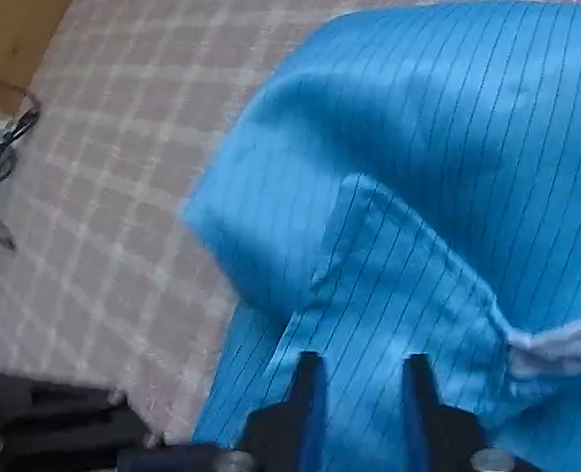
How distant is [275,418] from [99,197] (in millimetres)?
247

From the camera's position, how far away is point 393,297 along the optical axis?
0.116m

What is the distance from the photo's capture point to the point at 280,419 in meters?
0.096

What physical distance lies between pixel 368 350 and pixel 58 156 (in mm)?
319

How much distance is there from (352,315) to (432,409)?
1.25 inches

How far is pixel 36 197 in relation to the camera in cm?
36.0

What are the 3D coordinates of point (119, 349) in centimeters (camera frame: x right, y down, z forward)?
(-9.5, 6.1, 25.8)

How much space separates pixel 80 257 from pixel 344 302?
0.236 metres

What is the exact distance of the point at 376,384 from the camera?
11.6cm

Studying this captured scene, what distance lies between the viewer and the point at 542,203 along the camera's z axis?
0.346ft

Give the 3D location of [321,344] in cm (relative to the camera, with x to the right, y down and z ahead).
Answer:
(0.7, 2.7, 12.0)

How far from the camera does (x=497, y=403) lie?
4.40 inches

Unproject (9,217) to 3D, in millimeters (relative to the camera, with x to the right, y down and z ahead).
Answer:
(-245, -16, 384)

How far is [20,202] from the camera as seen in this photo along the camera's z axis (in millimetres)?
376

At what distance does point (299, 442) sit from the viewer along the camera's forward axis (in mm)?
89

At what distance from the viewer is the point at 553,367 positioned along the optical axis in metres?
0.105
